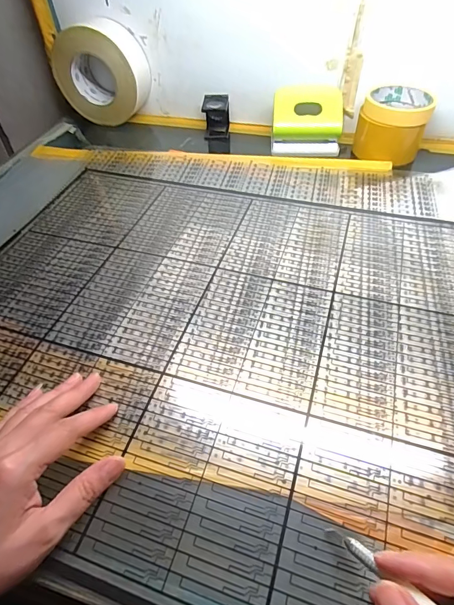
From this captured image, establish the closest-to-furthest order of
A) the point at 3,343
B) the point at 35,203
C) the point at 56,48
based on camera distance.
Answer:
the point at 3,343 → the point at 35,203 → the point at 56,48

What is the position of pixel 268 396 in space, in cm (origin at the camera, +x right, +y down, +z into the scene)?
(3.3, 7.5, 30.6)

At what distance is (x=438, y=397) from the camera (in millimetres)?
299

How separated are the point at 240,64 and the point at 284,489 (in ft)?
1.958

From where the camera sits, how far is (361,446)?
0.277m

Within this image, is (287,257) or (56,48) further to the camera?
(56,48)

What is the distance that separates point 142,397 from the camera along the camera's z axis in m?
0.312

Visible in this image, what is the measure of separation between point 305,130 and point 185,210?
0.228 metres

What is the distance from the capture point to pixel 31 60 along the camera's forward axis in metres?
0.784

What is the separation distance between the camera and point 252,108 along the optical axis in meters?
0.634

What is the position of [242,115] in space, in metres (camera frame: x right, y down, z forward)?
(0.025, -0.312, 0.644)

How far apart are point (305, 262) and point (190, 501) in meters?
0.258

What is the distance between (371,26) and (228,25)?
19.9 centimetres

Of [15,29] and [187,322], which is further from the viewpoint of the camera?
[15,29]

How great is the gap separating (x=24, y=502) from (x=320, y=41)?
63.1 centimetres

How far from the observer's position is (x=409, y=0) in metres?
0.499

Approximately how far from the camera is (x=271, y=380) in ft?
1.037

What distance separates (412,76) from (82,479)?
645 mm

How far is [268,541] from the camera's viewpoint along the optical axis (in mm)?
242

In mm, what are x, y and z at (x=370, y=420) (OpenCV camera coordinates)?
(107, 89, 289)

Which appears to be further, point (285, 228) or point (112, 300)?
point (285, 228)

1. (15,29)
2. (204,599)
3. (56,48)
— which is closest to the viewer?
(204,599)

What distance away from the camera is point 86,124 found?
2.323 ft
